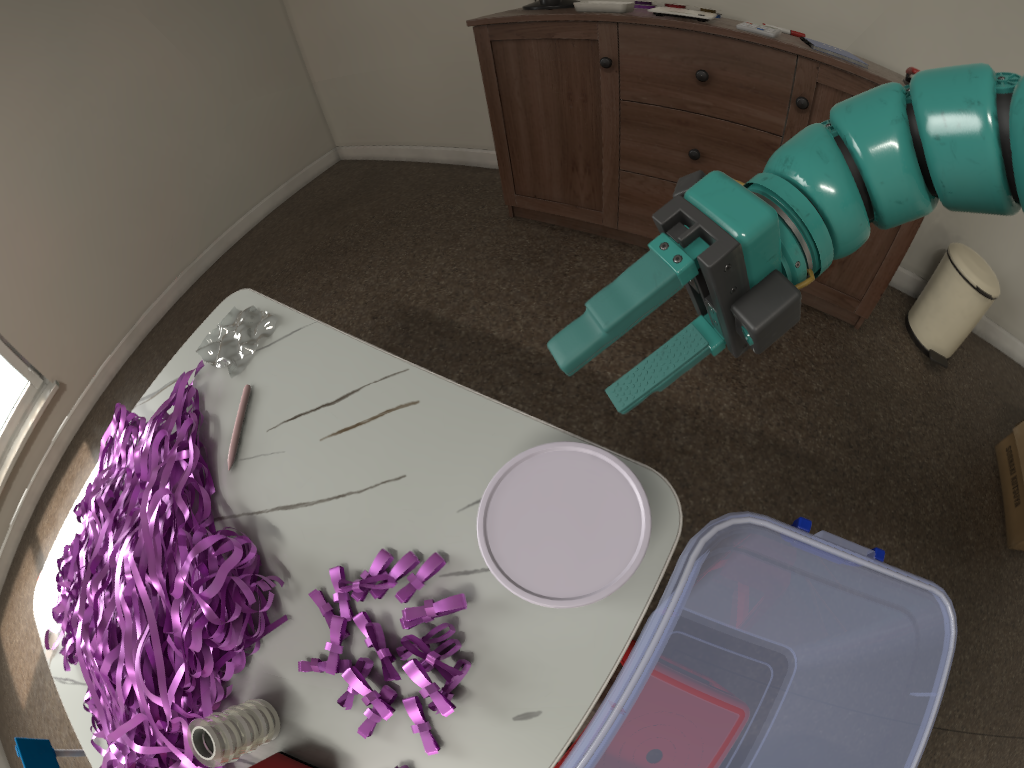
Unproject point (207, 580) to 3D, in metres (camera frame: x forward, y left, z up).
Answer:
(0.288, 0.292, -0.188)

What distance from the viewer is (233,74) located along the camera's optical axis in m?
1.41

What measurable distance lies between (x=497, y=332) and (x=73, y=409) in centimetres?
226.2

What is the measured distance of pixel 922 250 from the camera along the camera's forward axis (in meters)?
0.94

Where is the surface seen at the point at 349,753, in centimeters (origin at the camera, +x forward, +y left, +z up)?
(23.6, 14.1, -32.1)

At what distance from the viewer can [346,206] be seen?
1.86 metres

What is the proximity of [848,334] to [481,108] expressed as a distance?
5.754 feet

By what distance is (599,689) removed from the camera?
25.7 cm

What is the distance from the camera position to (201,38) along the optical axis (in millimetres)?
1126

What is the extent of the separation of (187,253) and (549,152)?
1.95 m

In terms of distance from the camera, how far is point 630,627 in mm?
283

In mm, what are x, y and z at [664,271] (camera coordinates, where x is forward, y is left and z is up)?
(180, -72, 53)

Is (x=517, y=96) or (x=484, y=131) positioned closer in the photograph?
(x=517, y=96)

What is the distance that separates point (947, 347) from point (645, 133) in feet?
4.19

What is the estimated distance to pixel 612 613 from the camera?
0.958 feet

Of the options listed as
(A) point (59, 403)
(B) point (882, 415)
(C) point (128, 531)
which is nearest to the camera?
(C) point (128, 531)

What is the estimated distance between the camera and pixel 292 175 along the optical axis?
2.07 m

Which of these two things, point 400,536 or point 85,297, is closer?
point 400,536

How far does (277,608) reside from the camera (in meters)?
0.32

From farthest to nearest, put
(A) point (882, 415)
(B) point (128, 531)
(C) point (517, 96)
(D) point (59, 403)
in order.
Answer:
(D) point (59, 403) > (C) point (517, 96) > (A) point (882, 415) > (B) point (128, 531)

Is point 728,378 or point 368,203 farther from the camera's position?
point 368,203

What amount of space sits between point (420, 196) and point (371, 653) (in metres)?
1.89

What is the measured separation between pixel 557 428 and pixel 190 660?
17.48 inches
